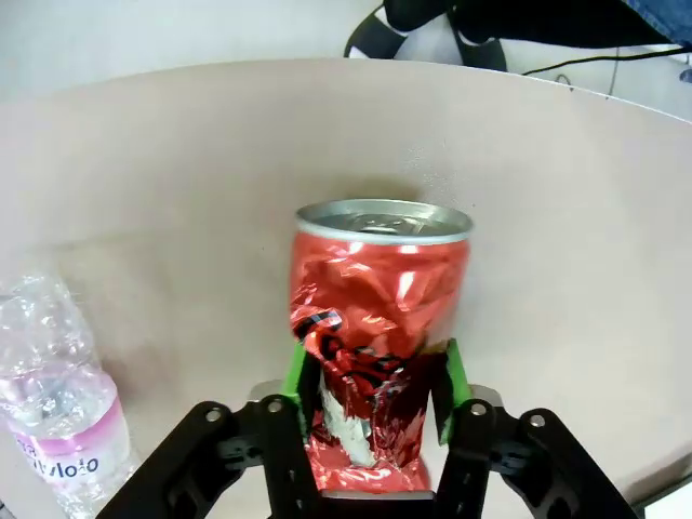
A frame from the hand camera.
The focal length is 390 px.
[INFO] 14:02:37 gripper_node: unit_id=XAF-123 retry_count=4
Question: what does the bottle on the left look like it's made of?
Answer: It looks like clear, thin plastic.

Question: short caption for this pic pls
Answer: Gripper holding a crushed red can

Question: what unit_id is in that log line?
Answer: XAF-123

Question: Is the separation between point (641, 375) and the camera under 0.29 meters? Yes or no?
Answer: yes

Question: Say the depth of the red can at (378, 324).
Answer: 0.104 meters

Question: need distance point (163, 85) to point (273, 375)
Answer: 0.122 meters

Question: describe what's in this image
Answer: A black gripper with green parts on its fingers holds a crumpled red can over a pale tabletop, with a crushed clear bottle to the left and someone's feet visible past the table edge.

